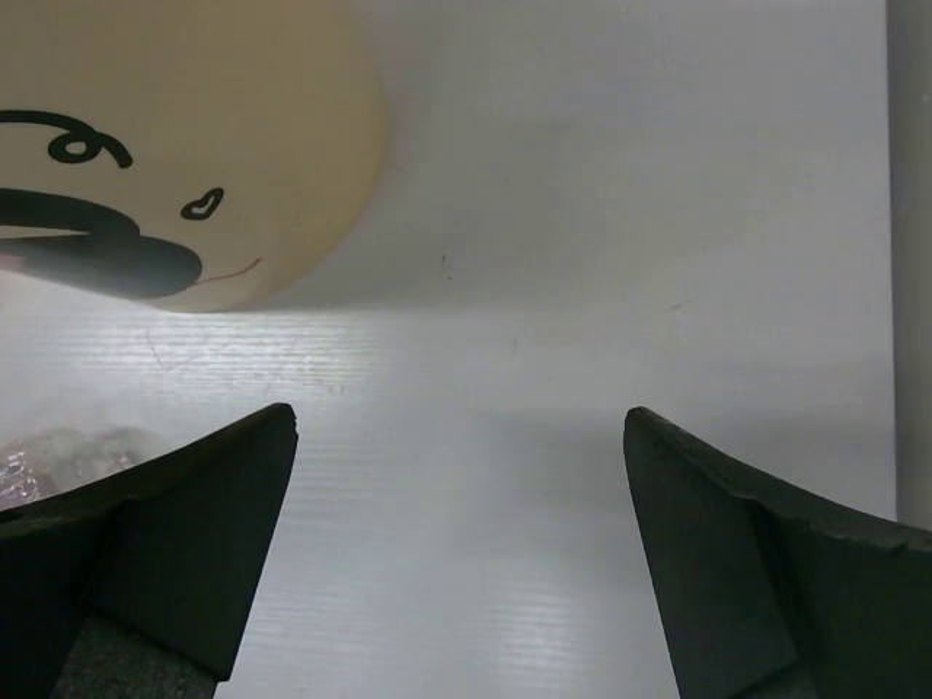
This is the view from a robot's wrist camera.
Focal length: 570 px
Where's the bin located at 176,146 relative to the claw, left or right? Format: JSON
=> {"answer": "left"}
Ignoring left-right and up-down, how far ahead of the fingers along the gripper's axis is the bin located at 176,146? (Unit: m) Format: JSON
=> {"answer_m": 0.060}
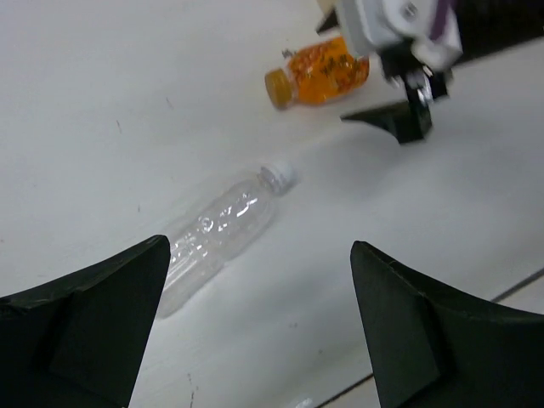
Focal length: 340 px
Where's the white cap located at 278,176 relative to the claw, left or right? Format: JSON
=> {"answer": "right"}
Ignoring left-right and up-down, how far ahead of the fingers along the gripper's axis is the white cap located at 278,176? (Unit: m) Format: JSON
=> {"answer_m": 0.166}
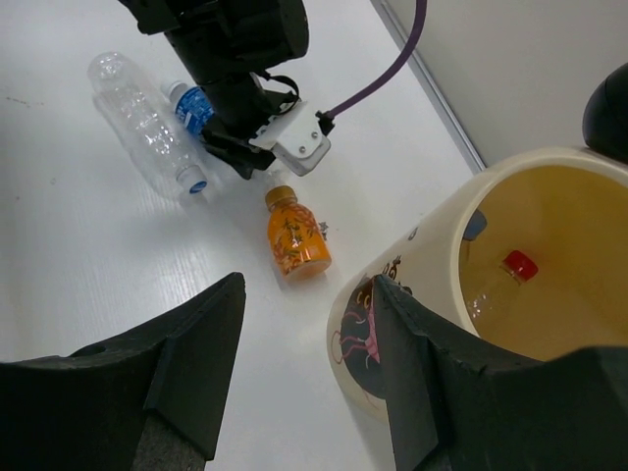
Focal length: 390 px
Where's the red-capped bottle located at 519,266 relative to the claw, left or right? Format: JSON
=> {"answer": "right"}
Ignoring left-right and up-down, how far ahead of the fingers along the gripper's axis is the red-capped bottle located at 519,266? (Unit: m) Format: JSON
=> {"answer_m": 0.131}
